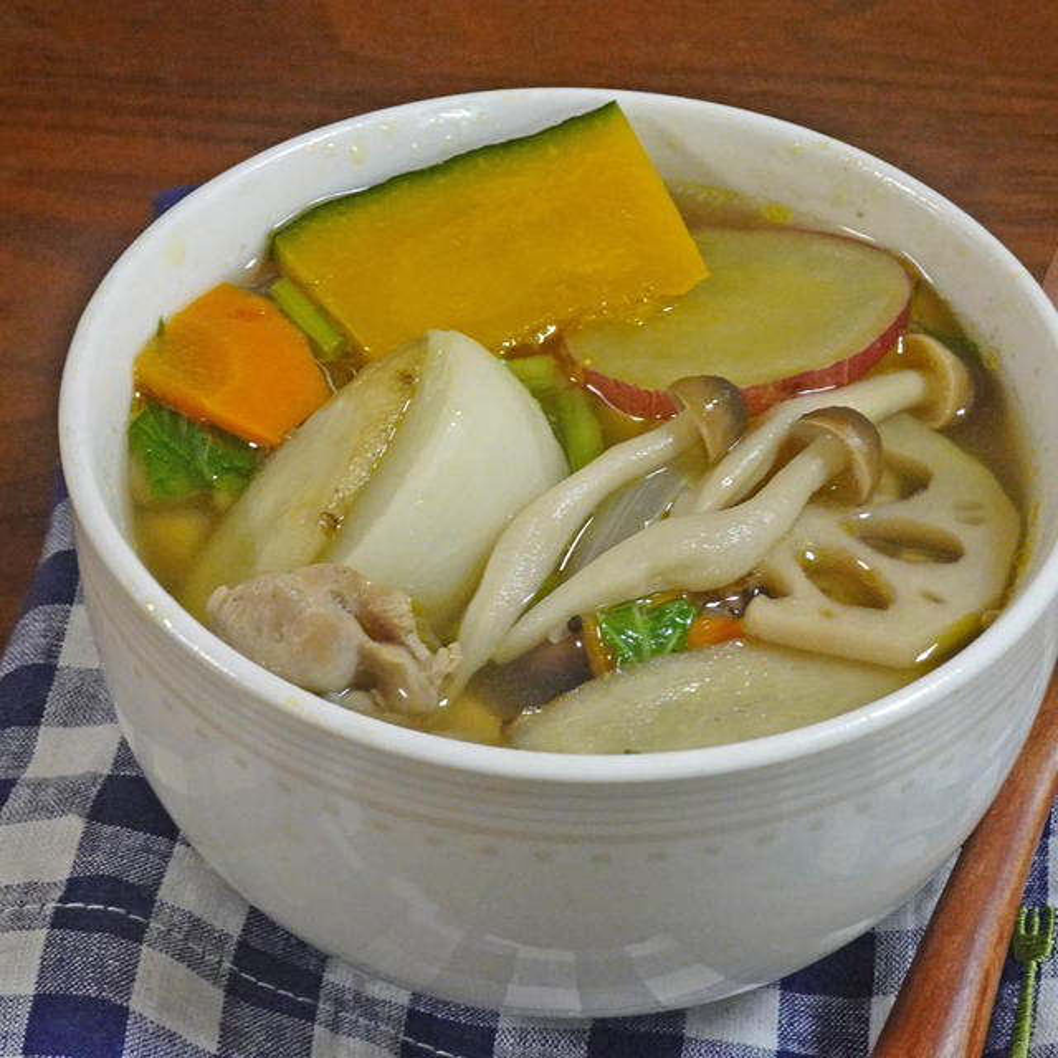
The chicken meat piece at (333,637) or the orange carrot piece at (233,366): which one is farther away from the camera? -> the orange carrot piece
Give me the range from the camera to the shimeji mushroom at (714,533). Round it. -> 0.33 metres
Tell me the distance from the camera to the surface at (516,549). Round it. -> 0.33 metres
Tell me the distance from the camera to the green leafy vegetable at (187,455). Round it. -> 0.35 metres
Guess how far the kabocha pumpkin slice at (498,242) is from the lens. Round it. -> 0.37 metres
